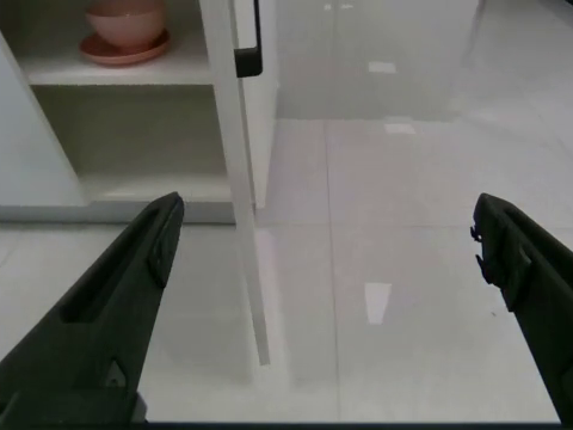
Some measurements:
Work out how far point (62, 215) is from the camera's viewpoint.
101.3 centimeters

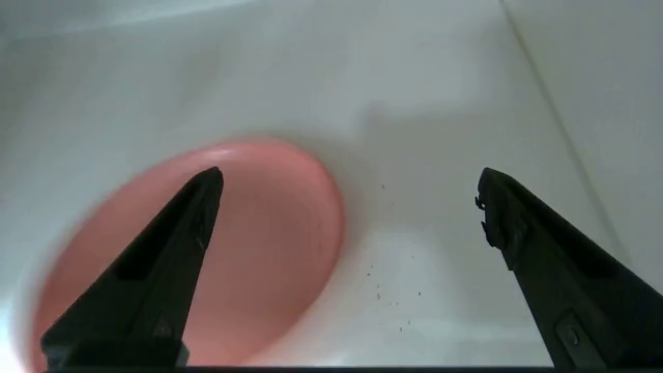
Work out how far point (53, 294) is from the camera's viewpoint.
19.3 centimeters

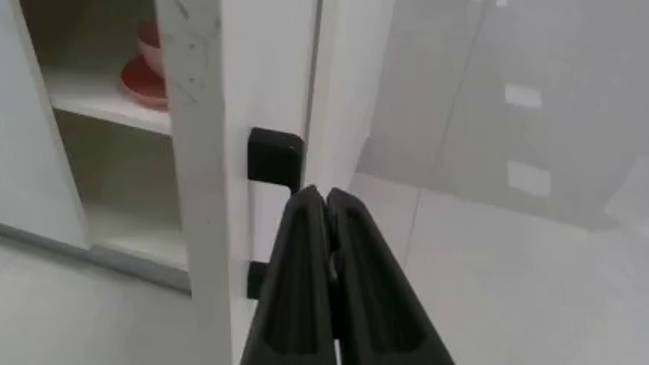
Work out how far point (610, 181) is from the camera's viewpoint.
115.2 centimeters

